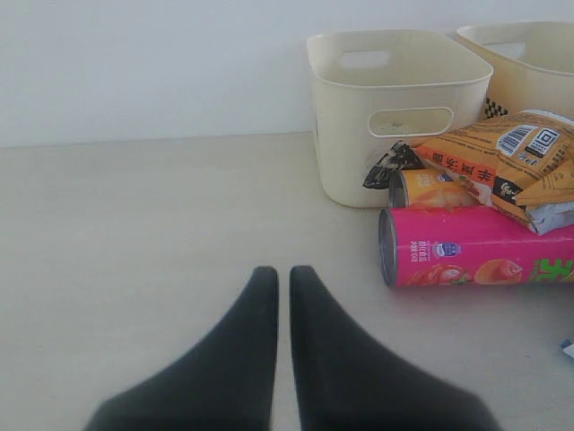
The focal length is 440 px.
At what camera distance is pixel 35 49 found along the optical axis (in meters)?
0.60

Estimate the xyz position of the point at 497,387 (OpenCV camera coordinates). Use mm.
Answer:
(144, 130, 302)

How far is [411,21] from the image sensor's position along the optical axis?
0.61 m

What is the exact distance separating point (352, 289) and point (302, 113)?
356mm

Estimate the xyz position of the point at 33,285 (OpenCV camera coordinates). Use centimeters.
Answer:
(-22.7, 8.1, 40.3)

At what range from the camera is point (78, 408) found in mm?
298

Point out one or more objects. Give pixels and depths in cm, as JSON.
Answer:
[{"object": "table", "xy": [134, 224], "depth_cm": 48.3}]

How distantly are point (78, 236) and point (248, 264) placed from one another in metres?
0.19

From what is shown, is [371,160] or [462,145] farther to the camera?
[371,160]

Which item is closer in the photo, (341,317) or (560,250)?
(341,317)

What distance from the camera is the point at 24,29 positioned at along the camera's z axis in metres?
0.59

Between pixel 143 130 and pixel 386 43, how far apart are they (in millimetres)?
376

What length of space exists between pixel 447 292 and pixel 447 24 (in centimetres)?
40.3

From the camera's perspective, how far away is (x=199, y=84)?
25.19 inches

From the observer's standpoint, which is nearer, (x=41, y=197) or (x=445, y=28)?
(x=41, y=197)

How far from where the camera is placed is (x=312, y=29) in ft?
1.99

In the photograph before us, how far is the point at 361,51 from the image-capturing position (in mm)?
618

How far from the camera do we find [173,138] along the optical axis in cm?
68.3
